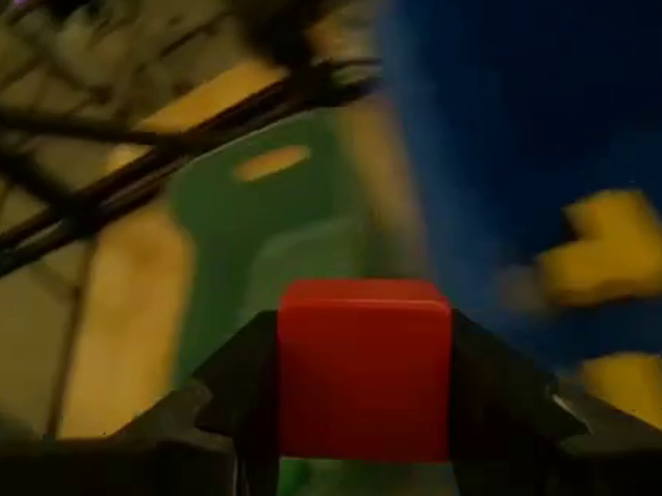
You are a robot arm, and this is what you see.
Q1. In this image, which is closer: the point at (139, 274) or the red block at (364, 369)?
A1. red block at (364, 369)

